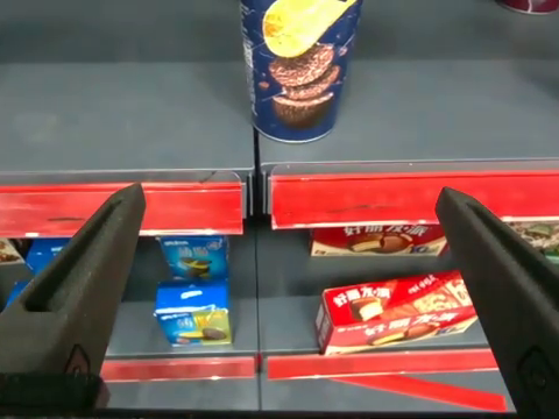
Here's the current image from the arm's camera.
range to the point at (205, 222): 27 cm
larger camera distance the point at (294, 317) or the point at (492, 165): The point at (294, 317)
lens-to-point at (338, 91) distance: 26 cm
